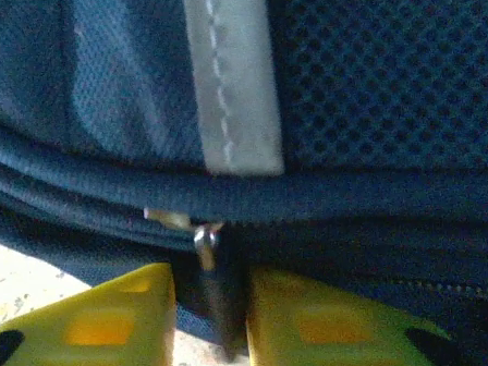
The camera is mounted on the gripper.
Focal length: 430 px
Which gripper-frame move puts the fingers right at the metal slider at (206,239)? -> It's 0.001 m left, 0.023 m up and 0.012 m back.
